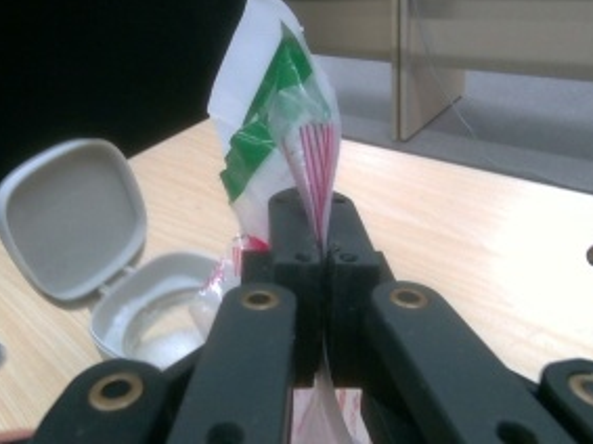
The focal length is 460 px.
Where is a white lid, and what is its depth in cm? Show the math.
Location: (68, 204)
Endpoints: (8, 252), (137, 187)
Size in the image = √((137 − 8)² + (252 − 187)²) = 144 px
Real size ≈ 7.6 cm
Depth = focal length × real size ÷ size in the image = 460 × 7.6 ÷ 144 = 24.3 cm
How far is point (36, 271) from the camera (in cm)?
22.2
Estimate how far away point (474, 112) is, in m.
2.08
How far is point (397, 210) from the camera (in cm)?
44.2
